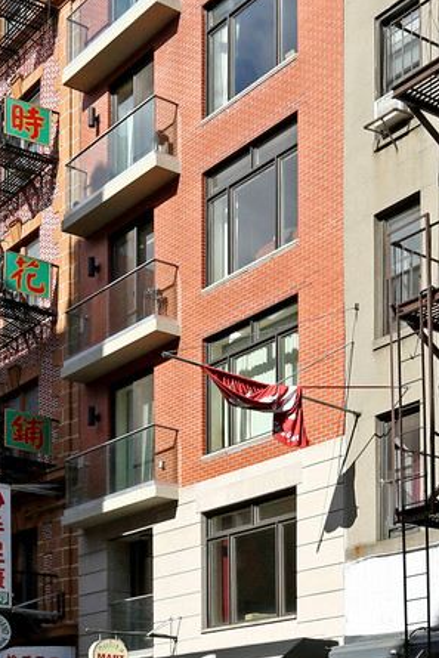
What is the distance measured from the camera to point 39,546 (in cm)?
3524

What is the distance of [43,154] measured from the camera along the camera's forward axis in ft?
118

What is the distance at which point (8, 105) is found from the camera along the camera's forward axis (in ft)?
116

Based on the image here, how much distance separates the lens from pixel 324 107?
2599 cm

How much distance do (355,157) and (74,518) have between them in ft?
35.5

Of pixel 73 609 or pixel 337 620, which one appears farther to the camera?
pixel 73 609

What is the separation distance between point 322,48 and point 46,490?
1275cm

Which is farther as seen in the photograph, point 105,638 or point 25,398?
point 25,398

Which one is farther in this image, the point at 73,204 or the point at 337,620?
the point at 73,204

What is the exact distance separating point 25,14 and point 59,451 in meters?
10.6

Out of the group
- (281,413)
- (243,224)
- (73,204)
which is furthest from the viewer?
(73,204)

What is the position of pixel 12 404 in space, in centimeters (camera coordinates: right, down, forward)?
(-489, 177, 3744)

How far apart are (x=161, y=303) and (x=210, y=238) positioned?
1674 millimetres

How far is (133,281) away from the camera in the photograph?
30.8 metres

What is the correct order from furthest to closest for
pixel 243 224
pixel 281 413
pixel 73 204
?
1. pixel 73 204
2. pixel 243 224
3. pixel 281 413

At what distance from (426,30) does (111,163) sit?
33.2 ft

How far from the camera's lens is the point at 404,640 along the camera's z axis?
71.4 ft

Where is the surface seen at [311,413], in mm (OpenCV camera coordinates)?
(1462, 1338, 25301)

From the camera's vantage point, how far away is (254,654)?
2512cm

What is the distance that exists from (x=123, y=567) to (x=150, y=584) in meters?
1.13

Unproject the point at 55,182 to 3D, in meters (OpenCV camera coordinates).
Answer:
(-3.75, -3.34, 35.87)

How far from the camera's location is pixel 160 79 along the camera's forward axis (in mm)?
31457

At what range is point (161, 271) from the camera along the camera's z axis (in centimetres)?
3044
